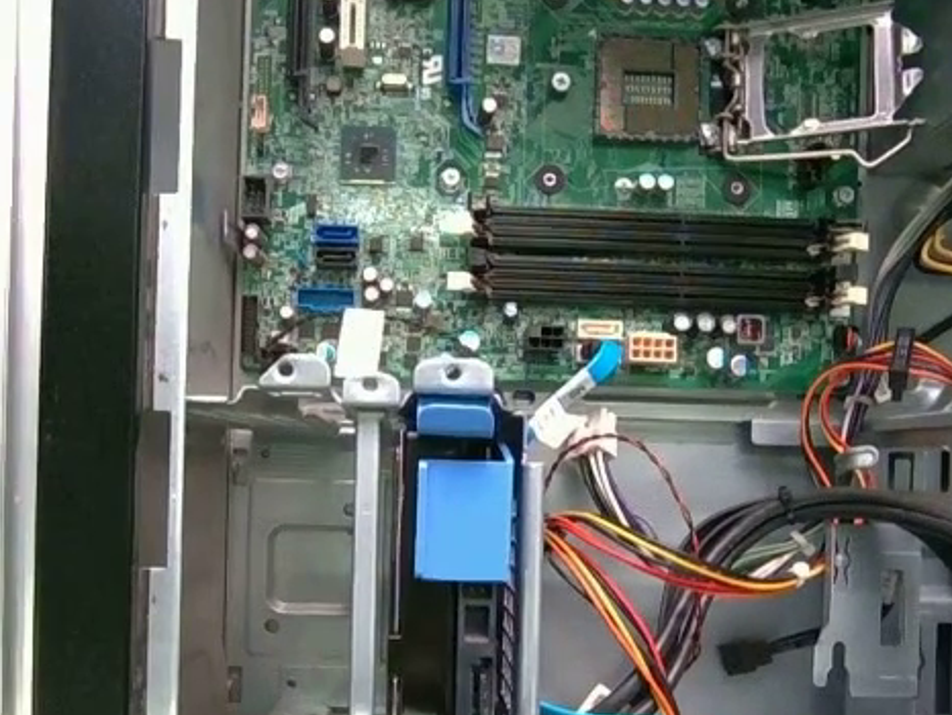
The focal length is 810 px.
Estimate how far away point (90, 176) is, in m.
0.159
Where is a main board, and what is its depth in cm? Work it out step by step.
Position in the image: (481, 156)
Endpoints: (244, 160), (857, 179)
Size in the image = sqrt((857 - 244)**2 + (179 - 160)**2) = 613 px
True size ~ 24.6 cm
Distance = focal length * true size / size in the image = 810 * 24.6 / 613 = 32.5 cm
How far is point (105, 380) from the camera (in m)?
0.159
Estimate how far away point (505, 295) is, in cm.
31.4
